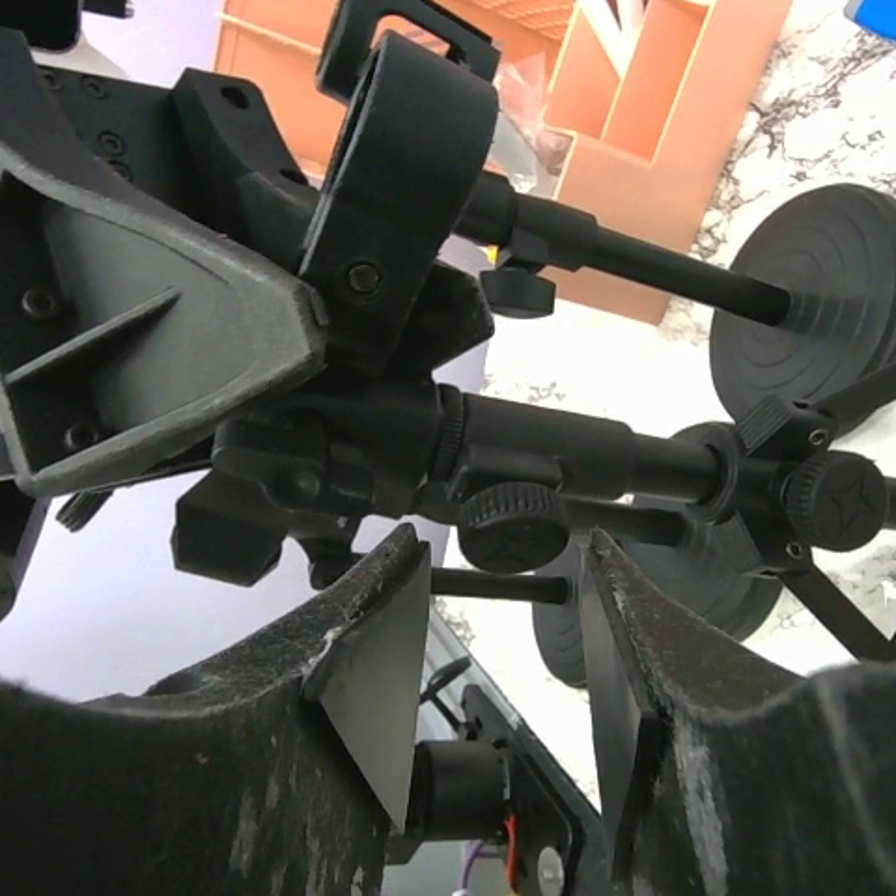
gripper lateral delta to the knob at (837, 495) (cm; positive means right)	+8
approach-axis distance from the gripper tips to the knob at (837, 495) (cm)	2
